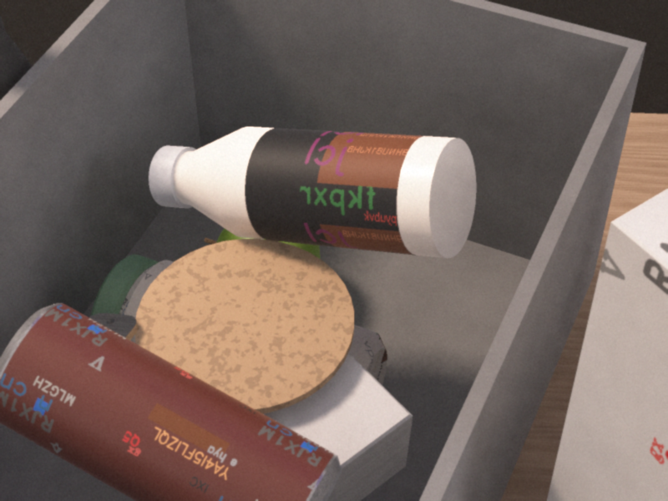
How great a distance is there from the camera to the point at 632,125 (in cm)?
82.2

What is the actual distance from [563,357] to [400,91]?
0.560 ft

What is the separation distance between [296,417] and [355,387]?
0.098 ft

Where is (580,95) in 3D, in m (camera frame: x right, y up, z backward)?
(0.124, 0.078, -0.641)

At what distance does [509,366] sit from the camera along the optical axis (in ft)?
1.661

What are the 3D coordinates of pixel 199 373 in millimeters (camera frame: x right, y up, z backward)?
(-58, -53, -547)

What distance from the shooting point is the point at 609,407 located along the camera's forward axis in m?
0.424

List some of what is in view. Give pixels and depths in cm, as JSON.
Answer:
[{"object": "bottle", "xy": [327, 188], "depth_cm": 55.7}]

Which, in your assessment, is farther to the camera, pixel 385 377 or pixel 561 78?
pixel 385 377

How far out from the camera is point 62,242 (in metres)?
0.667

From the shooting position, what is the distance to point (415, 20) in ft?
2.140

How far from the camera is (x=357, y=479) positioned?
55.1 cm

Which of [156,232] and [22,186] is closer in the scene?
[22,186]

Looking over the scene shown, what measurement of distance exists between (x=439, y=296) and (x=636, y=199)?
14.8 centimetres

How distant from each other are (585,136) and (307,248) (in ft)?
0.516

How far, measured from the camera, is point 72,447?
484 mm

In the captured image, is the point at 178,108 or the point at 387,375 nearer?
the point at 387,375

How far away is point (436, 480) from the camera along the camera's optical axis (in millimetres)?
449
